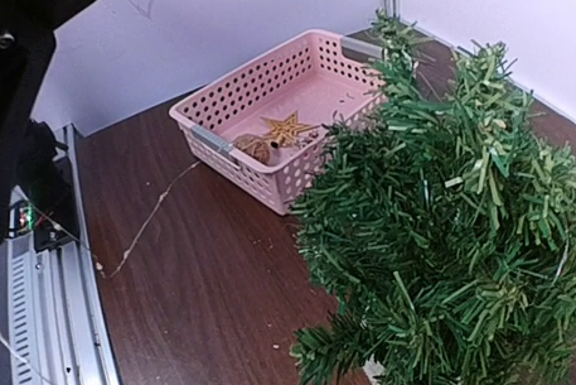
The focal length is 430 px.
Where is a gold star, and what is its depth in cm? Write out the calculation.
Position in the image: (284, 131)
Endpoints: (266, 133), (313, 126)
Span in pixels = √((313 − 266)² + (133 − 126)²) = 48 px
Real span ≈ 6.9 cm
Depth = focal length × real span / span in pixels = 430 × 6.9 / 48 = 61.8 cm
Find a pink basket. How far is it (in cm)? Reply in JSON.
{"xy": [309, 77], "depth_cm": 69.3}
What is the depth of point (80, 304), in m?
0.458
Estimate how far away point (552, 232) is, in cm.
14.3
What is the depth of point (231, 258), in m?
0.472
